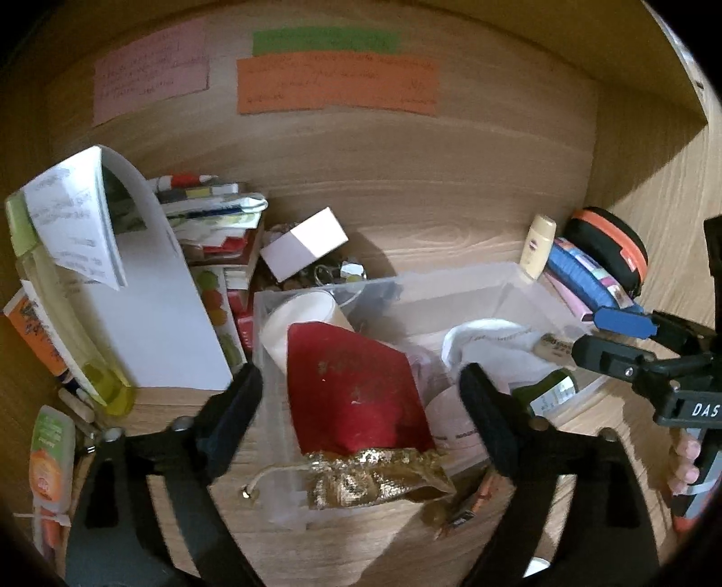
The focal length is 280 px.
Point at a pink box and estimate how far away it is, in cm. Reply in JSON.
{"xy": [305, 244], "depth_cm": 22.9}
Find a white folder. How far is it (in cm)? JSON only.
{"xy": [149, 306], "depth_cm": 15.9}
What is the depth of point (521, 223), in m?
0.358
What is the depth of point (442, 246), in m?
0.350
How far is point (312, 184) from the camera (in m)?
0.268
